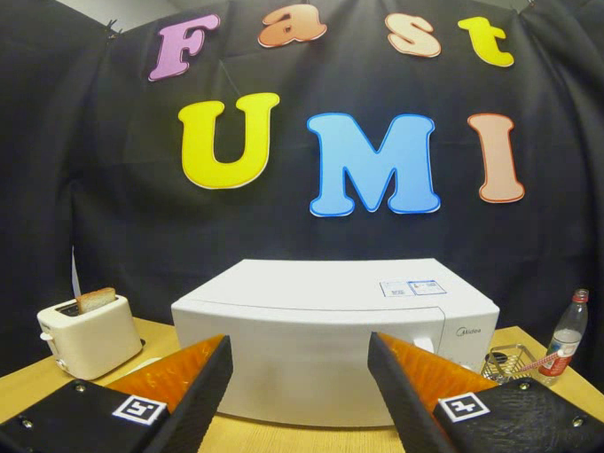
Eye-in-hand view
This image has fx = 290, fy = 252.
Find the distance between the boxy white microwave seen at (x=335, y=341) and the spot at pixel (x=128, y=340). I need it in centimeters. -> Estimated: 48.4 centimeters.
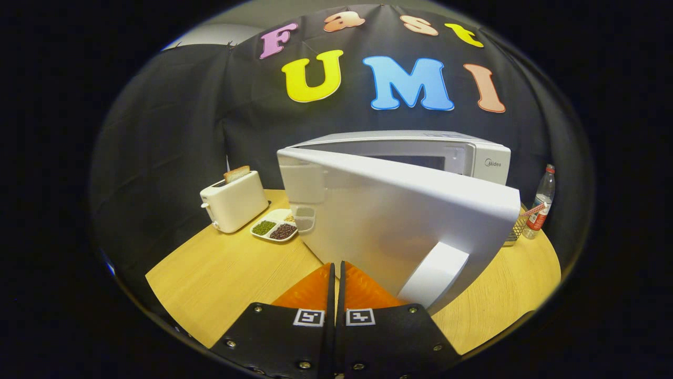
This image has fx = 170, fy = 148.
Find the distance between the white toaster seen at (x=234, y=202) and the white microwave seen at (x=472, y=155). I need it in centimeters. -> Estimated: 57.0 centimeters.
